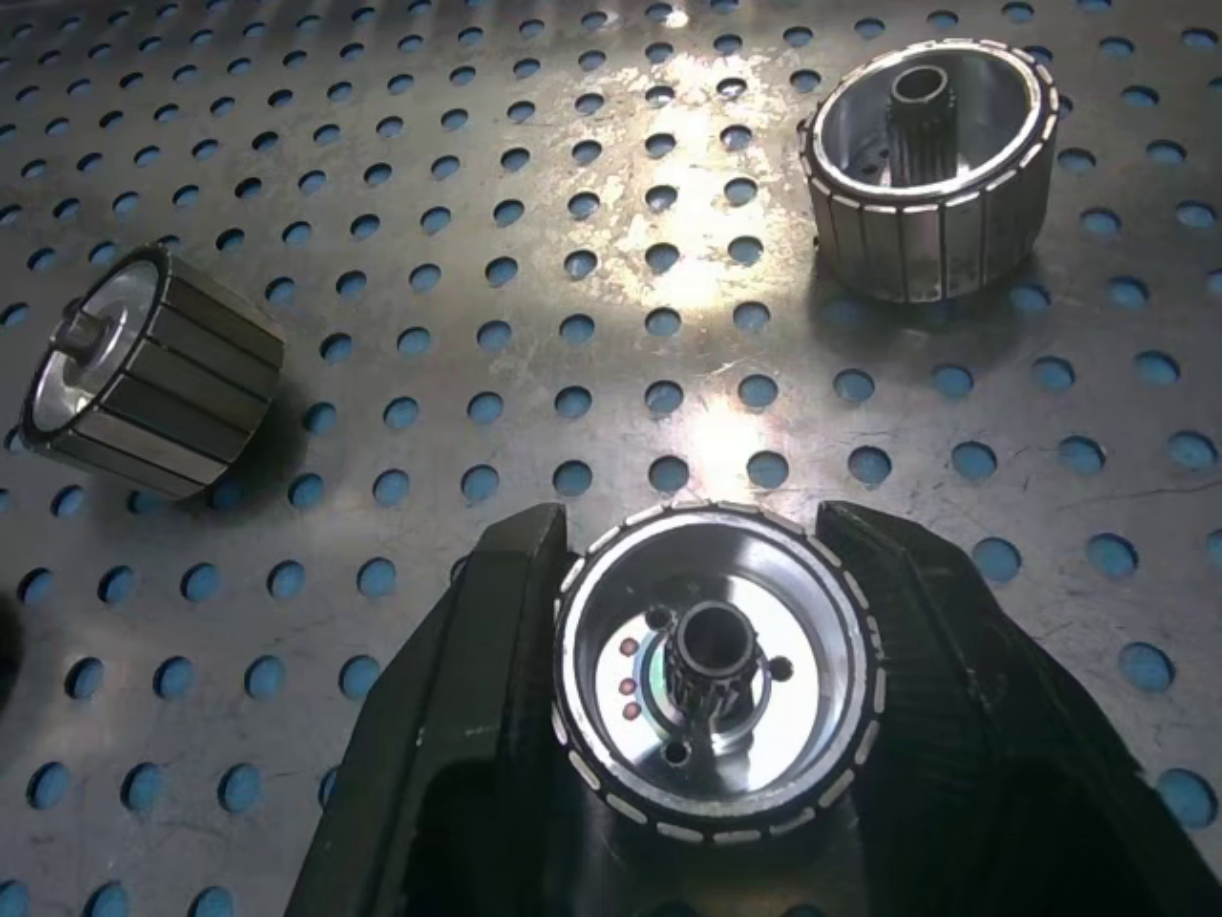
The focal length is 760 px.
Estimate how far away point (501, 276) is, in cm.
15.8
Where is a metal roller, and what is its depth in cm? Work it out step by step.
Location: (159, 373)
Opposite edges: (109, 472), (206, 278)
Apparent size = √((206 − 109)² + (472 − 278)²) = 217 px
Physical size ≈ 3.7 cm
Depth = focal length × physical size ÷ apparent size = 760 × 3.7 ÷ 217 = 13.0 cm
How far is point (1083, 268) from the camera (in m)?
0.134
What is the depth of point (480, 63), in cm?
19.7
